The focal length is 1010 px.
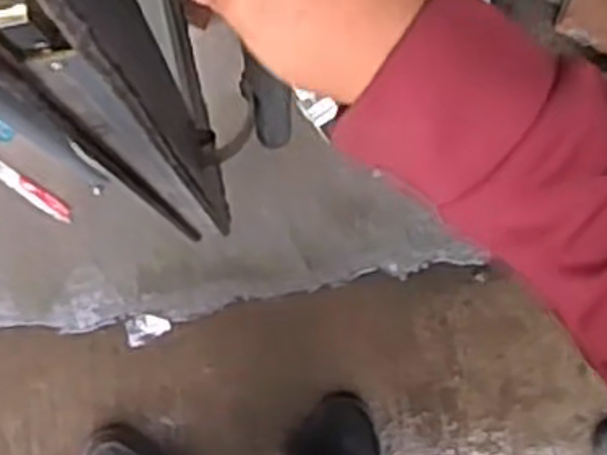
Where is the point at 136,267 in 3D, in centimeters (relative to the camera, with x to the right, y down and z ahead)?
(-19.6, 4.8, 121.4)

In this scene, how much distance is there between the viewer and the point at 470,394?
122.7 cm

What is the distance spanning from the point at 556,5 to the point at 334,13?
1.02 metres

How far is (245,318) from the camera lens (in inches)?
48.92

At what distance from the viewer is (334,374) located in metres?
1.24

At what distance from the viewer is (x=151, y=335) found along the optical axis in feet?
4.05

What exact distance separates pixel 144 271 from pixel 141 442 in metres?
0.20

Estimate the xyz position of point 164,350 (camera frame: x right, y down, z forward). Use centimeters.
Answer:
(-16.6, 14.8, 123.3)

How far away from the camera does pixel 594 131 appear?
0.31 meters

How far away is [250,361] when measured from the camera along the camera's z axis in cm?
123.5

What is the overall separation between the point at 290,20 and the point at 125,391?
973 millimetres

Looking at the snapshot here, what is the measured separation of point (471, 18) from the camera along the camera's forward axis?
314mm

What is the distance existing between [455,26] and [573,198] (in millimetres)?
66

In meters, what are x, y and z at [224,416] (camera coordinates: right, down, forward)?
(-0.093, 0.226, 1.218)

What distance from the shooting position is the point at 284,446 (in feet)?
3.97

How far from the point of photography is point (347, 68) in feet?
1.00

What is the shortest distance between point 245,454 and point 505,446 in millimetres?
315

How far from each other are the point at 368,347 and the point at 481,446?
0.599ft
